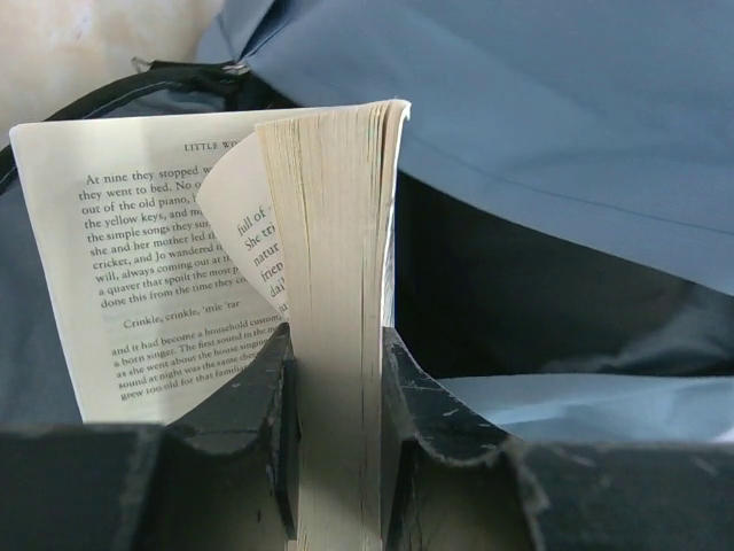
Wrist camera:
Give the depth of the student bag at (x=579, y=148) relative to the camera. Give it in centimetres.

The student bag at (x=579, y=148) sits about 20.1 centimetres away.

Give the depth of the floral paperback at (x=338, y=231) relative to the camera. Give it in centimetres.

The floral paperback at (x=338, y=231) sits about 10.6 centimetres away.

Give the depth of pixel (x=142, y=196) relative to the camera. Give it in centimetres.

Pixel (x=142, y=196) sits about 13.1 centimetres away.

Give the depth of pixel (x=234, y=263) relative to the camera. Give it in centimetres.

Pixel (x=234, y=263) sits about 14.7 centimetres away.

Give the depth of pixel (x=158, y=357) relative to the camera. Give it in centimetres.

Pixel (x=158, y=357) sits about 14.4 centimetres away.

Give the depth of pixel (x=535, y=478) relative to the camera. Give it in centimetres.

Pixel (x=535, y=478) sits about 3.6 centimetres away.

